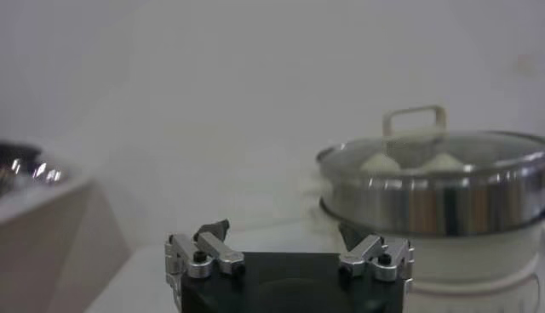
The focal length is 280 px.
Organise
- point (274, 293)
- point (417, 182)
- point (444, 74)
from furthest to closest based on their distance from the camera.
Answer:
point (444, 74)
point (417, 182)
point (274, 293)

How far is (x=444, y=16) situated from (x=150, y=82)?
28.24 inches

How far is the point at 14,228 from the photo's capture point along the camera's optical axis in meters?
0.697

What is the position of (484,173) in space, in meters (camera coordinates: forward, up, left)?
(0.282, -0.016, -0.214)

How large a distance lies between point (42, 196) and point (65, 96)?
253 millimetres

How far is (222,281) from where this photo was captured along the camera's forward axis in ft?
0.476

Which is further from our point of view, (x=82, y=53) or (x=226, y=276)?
(x=82, y=53)

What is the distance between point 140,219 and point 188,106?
0.317 m

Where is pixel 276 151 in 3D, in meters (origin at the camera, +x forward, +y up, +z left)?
(0.703, 0.015, -0.006)

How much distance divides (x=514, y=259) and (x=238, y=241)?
0.514 metres

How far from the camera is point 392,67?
0.679 meters

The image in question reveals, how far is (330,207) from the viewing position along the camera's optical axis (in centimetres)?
40.3

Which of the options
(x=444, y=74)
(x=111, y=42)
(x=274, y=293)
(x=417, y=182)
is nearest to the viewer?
(x=274, y=293)

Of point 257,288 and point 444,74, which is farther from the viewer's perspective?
point 444,74

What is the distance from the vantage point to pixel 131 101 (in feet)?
2.167

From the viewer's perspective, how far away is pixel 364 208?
0.338 metres

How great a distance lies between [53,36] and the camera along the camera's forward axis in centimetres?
62.6

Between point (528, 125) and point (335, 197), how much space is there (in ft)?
2.249

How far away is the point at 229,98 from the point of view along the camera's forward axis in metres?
0.671

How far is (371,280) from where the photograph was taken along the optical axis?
148mm

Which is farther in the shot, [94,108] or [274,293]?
[94,108]

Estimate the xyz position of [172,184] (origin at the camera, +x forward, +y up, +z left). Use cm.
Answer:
(70.3, -6.8, 25.5)

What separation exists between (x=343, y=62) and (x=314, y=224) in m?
0.401
